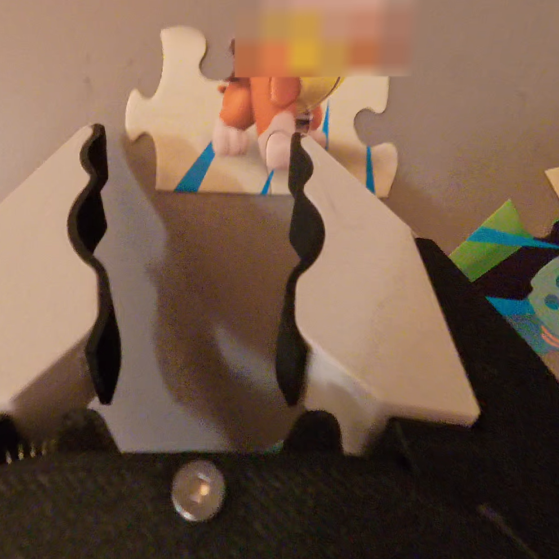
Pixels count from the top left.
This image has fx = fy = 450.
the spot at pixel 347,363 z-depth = 7.5 centimeters
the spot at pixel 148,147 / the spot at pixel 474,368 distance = 12.2 centimeters
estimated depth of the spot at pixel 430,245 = 9.7 centimeters
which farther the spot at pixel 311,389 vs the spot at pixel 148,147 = the spot at pixel 148,147
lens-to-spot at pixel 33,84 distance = 13.7 centimeters
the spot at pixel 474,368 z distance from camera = 7.7 centimeters
